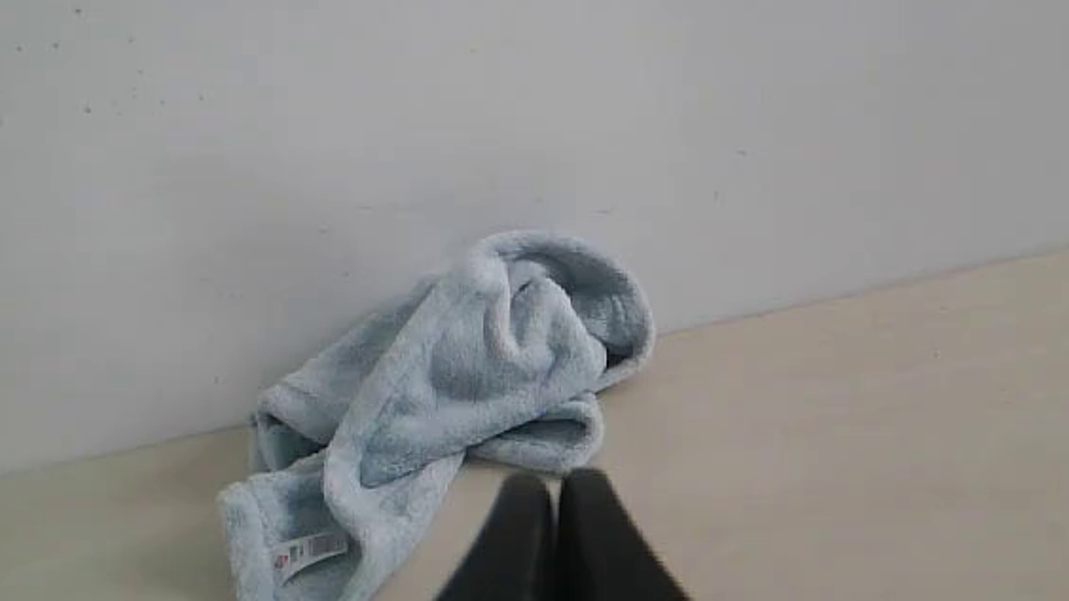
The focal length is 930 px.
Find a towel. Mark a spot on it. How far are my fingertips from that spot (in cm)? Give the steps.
Where the fingertips would meet: pixel (554, 536), depth ≈ 12.0 cm
Towel: pixel (440, 395), depth ≈ 61.2 cm
Forward = object depth − fingertip depth = 61.2 − 12.0 = 49.2 cm
Right of the fingertips ≈ -7.7 cm
Down from the fingertips ≈ 3.9 cm
Straight-line distance = √(forward² + right² + down²) = √(49.2² + (-7.7)² + 3.9²) = 50.0 cm
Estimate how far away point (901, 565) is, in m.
0.421
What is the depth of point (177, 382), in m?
0.781
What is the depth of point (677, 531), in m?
0.486
